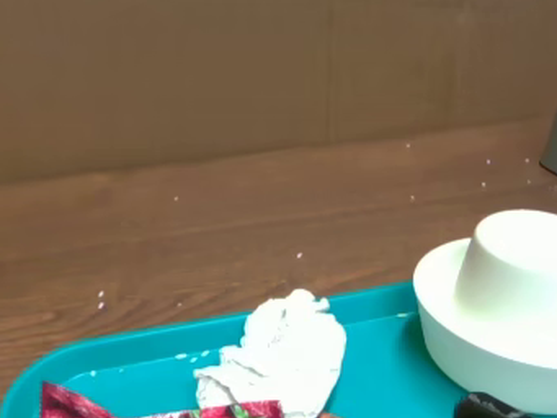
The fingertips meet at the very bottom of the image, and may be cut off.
How far the fingers are from the white bowl seen at <543, 324>? Roughly is fine. -> About 239 mm.
How far the fingers are from the tissue seen at <281, 368>? Roughly is fine. -> About 198 mm.
